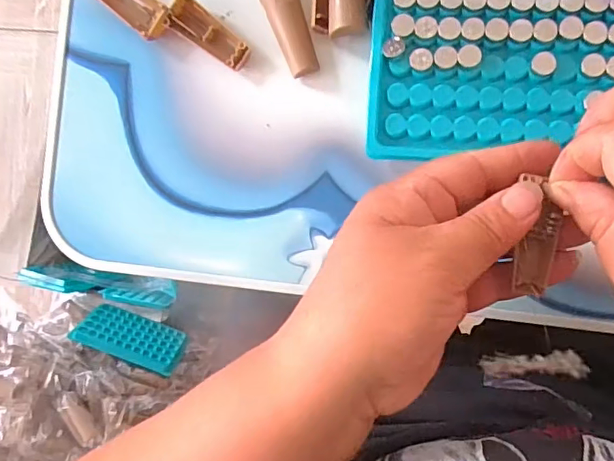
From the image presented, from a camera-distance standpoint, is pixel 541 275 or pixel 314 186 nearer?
pixel 541 275

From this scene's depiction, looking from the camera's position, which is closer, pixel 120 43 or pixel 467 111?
pixel 467 111

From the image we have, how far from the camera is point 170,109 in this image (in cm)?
29.4

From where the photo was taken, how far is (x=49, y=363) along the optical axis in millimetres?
572

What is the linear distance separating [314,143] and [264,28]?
0.231 feet

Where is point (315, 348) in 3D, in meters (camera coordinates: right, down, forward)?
(0.003, 0.041, 0.179)

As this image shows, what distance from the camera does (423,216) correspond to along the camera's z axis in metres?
0.201

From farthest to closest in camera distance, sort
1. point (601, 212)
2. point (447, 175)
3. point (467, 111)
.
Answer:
point (467, 111) → point (447, 175) → point (601, 212)

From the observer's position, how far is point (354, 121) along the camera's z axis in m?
0.279

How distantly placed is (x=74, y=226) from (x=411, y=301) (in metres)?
0.212

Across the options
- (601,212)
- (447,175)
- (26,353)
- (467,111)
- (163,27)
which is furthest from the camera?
(26,353)

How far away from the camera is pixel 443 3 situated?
256mm

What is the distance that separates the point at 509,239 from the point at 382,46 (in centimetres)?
12.3

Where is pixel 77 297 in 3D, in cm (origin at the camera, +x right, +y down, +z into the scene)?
(-32.0, 9.4, 71.2)

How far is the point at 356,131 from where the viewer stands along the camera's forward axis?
27.8 centimetres

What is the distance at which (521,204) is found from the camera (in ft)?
0.655

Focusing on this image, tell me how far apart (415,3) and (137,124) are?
0.165 m

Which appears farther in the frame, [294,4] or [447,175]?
[294,4]

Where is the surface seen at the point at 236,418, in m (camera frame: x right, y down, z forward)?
(-0.025, 0.067, 0.182)

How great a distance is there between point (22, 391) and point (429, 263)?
54.4 cm

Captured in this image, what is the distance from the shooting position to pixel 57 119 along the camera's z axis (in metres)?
0.297

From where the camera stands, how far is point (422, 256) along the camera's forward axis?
181 mm

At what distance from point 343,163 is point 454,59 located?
76 mm
